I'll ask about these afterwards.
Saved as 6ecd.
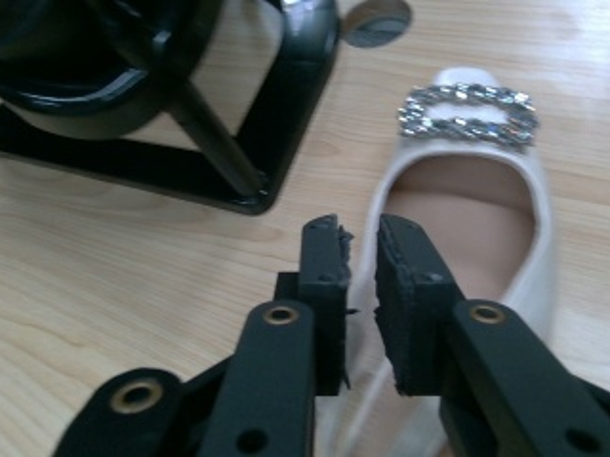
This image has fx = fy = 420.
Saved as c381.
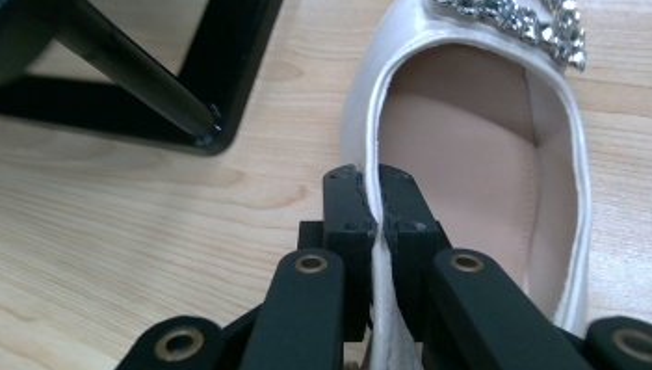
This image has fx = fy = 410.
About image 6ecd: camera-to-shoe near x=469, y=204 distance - 19.0 cm
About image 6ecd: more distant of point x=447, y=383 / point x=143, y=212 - point x=143, y=212
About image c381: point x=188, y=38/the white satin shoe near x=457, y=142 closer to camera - the white satin shoe near x=457, y=142
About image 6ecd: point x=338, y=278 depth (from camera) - 7.9 cm
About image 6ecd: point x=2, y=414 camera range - 23.4 cm
